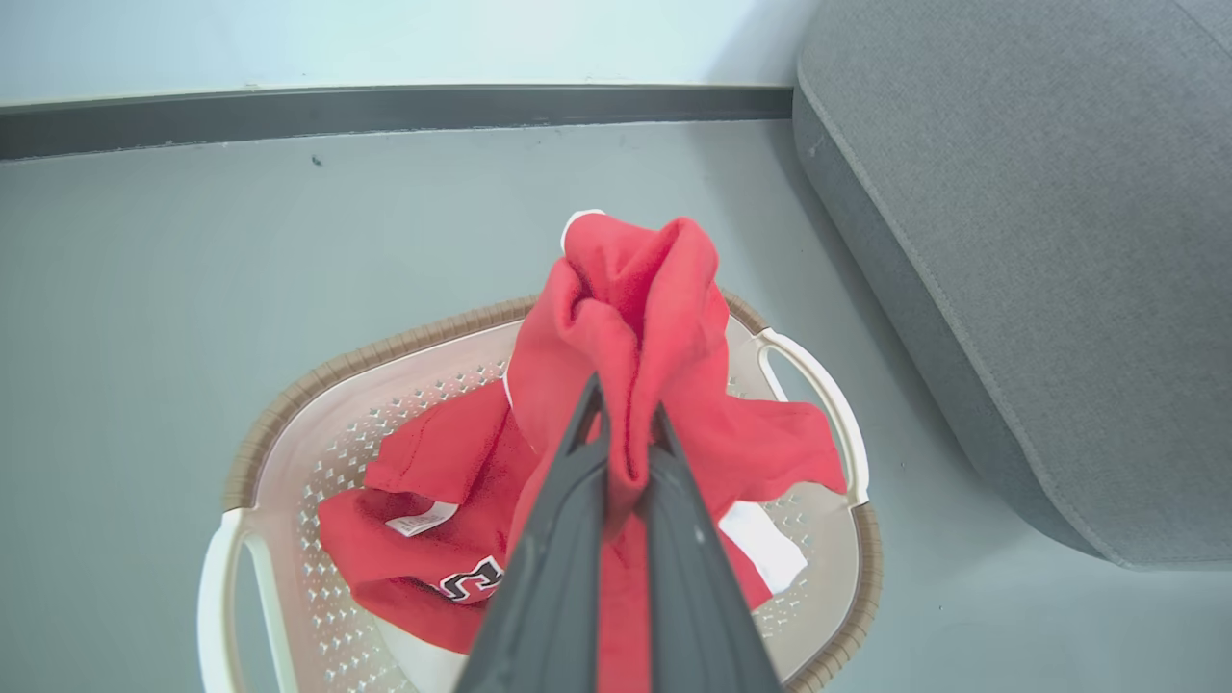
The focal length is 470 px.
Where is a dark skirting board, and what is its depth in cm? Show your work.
Location: (385, 112)
Edges: (393, 85), (396, 131)
Span in the image = √((396 − 393)² + (131 − 85)²) = 46 px
Real span ≈ 4.7 cm
Depth = focal length × real span ÷ span in the image = 470 × 4.7 ÷ 46 = 48.0 cm
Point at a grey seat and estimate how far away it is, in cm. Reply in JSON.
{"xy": [1039, 242], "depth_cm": 31.6}
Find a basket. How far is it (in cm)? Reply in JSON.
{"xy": [288, 453], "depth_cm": 22.5}
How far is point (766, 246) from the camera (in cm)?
52.9
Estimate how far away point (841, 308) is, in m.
0.522
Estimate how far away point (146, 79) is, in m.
0.381
